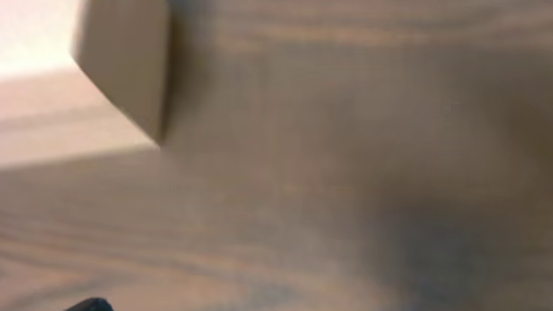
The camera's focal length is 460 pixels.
- dist the spot at pixel (540, 169) to the spot at pixel (156, 46)? (Unit: cm) Digits only.
= 27.8
- Tell me which of the spot at pixel (156, 46) and the spot at pixel (540, 169) is more distant from the lens.
= spot at pixel (156, 46)
- Camera-to-spot at pixel (50, 226) range? (Unit: cm) Digits only.
= 32.7
- What's the z-distance of the spot at pixel (477, 181) from the camera? (Unit: cm) Digits only.
= 27.2
- Give an estimate of the distance between the spot at pixel (299, 9) and the spot at pixel (397, 83). (Unit: cm) Digits only.
= 10.4
- I want the one farther from the camera, the spot at pixel (299, 9) or the spot at pixel (397, 83).
= spot at pixel (299, 9)
- need distance the spot at pixel (409, 290) to the spot at pixel (477, 181)
(Unit: cm) Digits only.
= 8.0
